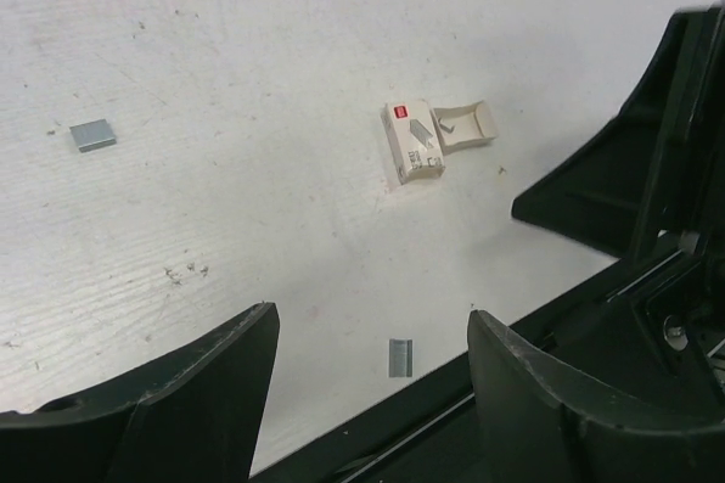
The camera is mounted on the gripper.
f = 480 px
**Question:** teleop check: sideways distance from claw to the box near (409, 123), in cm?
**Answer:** 1.7 centimeters right.

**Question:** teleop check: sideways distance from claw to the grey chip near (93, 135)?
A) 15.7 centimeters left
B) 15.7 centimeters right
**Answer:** A)

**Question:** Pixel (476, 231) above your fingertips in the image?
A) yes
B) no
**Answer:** A)

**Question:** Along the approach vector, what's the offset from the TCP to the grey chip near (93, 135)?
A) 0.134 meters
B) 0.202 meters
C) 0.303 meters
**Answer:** A)

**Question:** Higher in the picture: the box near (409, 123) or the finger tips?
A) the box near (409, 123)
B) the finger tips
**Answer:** A)

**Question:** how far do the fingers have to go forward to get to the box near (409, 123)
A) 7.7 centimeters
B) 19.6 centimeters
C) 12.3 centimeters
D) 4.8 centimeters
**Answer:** B)

